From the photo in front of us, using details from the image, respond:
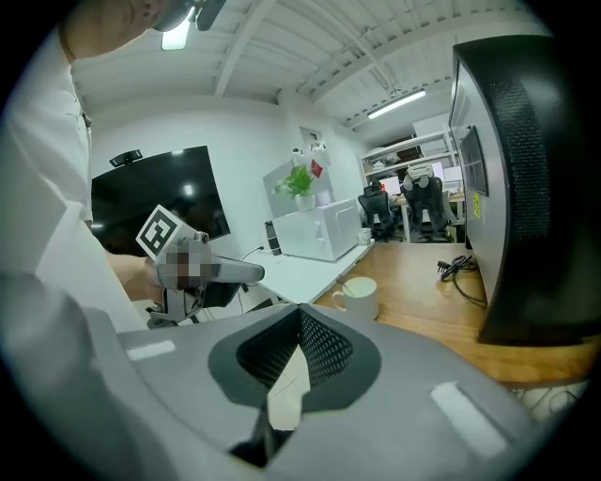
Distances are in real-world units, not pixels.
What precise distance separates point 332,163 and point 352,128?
190.3 cm

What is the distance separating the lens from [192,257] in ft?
0.542

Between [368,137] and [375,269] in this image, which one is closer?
[375,269]

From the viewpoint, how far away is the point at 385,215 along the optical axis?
2156mm

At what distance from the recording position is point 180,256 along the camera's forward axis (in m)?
0.158

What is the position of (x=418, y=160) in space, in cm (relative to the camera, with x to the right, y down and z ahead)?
(223.8, -148.2, 204.2)

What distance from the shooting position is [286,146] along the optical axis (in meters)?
1.735

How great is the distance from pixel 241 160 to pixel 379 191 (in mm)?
2017

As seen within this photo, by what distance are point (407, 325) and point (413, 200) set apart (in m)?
1.790

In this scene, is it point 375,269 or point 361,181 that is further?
point 361,181

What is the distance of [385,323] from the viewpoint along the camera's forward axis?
0.284 meters

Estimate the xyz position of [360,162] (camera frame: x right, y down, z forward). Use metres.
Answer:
(1.360, -1.740, 2.888)

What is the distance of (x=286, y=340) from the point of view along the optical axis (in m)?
0.087

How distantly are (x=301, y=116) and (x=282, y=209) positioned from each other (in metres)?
1.552

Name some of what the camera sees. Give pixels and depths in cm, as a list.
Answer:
- mug (361, 297): 28.6 cm

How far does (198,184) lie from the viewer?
841 mm

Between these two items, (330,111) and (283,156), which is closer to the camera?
(283,156)

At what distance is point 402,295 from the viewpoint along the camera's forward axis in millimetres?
346
